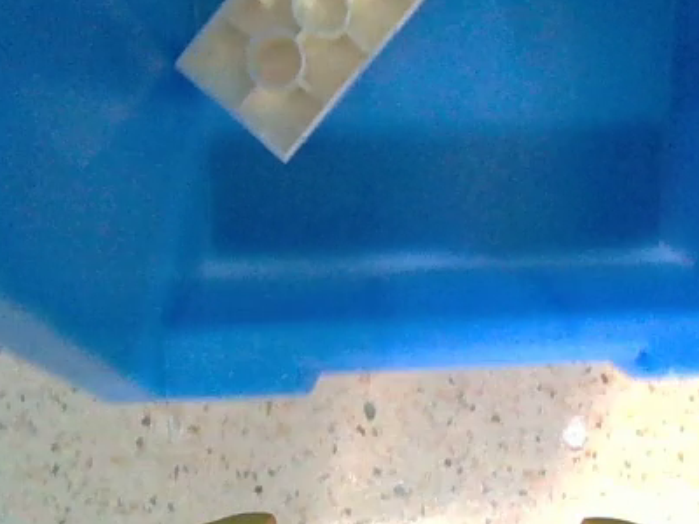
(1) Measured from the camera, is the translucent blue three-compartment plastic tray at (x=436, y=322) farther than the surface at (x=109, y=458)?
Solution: no
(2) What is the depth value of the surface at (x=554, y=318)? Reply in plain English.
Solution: The camera is 0.139 meters from the surface at (x=554, y=318).
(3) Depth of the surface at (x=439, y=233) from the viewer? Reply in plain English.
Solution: Depth: 0.187 meters.
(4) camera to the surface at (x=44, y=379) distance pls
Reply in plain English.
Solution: I'd say 0.198 meters.
